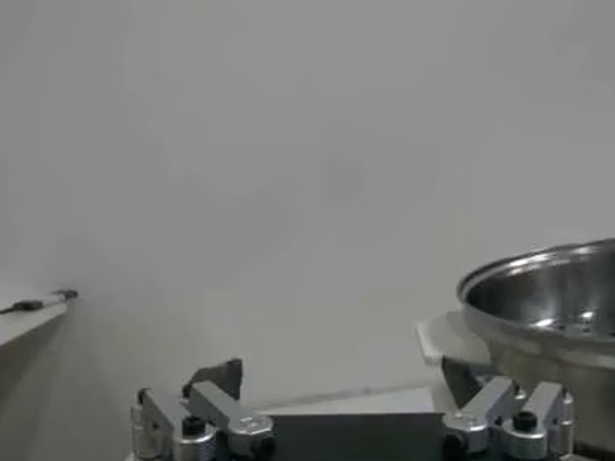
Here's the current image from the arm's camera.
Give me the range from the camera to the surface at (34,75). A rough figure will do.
695 millimeters
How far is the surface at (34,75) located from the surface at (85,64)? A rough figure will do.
74 millimeters
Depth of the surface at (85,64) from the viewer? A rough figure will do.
691 millimeters
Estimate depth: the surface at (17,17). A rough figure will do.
685 millimeters
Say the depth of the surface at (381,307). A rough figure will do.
719 millimeters
